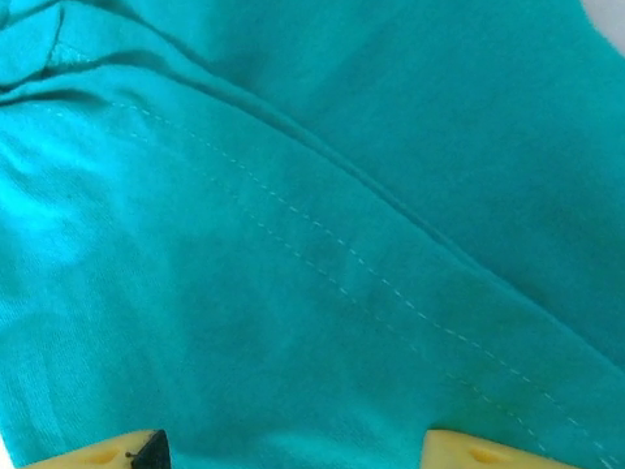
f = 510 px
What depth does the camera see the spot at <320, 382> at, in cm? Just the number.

10.3

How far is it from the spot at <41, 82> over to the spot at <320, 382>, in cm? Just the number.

10.8

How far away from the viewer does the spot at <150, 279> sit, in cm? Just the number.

12.2

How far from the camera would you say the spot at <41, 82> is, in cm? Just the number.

13.7

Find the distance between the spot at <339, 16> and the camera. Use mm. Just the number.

104

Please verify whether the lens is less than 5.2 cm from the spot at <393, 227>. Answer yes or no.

no

